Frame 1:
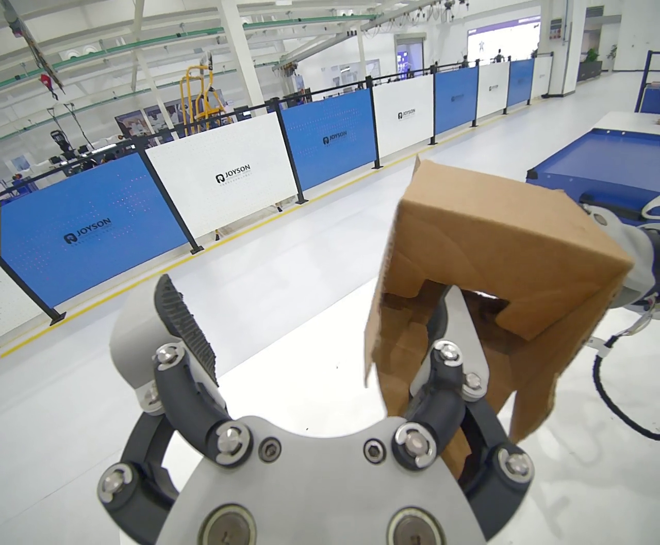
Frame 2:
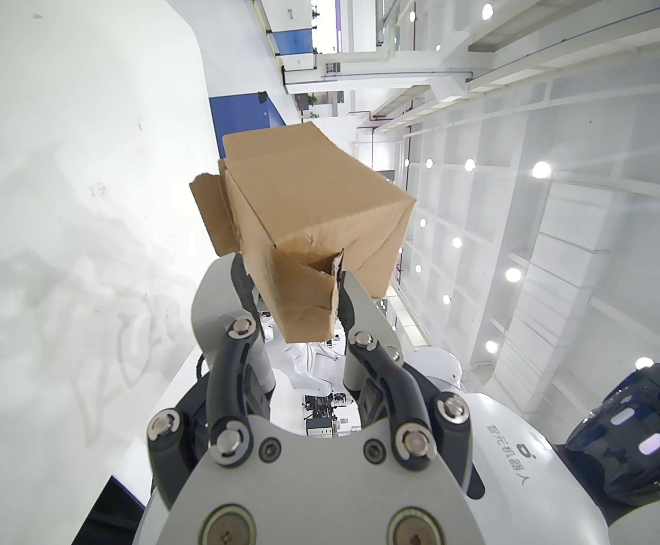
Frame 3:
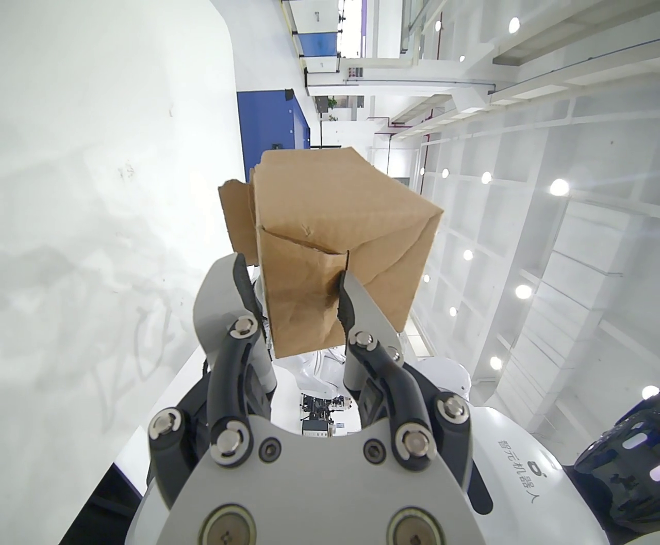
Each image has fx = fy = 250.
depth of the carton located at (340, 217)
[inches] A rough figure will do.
4

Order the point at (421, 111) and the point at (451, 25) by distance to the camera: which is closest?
point at (451, 25)

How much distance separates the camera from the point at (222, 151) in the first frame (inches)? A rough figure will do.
94

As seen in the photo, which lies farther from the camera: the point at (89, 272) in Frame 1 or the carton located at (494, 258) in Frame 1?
point at (89, 272) in Frame 1

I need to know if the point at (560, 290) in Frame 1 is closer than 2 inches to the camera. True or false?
false

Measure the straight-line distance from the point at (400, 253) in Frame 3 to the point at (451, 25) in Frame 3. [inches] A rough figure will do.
280

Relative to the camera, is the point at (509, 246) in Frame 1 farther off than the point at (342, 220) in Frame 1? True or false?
false

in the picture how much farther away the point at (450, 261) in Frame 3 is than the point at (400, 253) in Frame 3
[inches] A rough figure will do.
214

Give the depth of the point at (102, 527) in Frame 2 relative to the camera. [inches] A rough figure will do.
18

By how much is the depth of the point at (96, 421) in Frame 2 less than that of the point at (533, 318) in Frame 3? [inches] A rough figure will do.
133

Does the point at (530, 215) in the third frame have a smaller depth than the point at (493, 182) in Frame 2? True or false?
true

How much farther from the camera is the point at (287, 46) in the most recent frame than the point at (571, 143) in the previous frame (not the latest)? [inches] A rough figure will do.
45

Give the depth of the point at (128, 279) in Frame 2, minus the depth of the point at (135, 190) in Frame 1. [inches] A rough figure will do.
-69

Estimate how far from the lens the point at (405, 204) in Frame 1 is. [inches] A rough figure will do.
4

